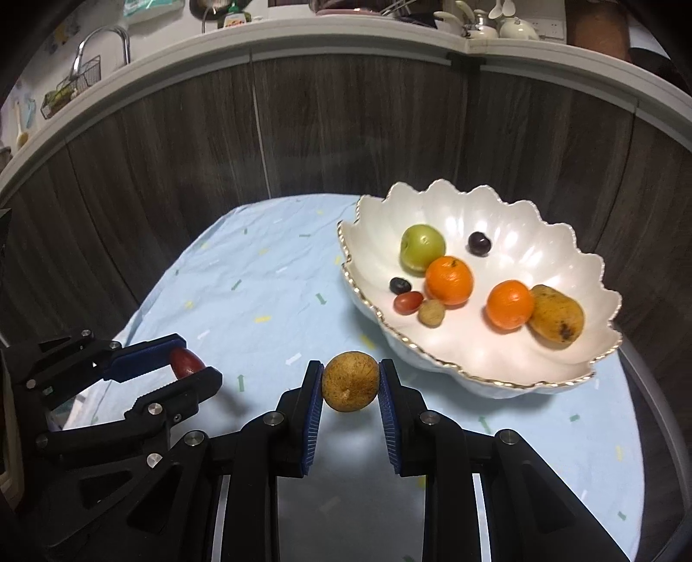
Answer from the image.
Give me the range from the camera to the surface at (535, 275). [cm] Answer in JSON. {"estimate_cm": 26.1}
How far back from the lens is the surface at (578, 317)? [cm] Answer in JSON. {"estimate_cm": 16.6}
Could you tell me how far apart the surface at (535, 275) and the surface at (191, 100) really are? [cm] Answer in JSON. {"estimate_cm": 57.6}
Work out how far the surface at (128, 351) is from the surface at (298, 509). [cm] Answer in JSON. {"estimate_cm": 14.0}
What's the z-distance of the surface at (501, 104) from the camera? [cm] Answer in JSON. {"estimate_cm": 35.5}
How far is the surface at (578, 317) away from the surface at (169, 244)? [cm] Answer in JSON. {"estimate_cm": 65.6}
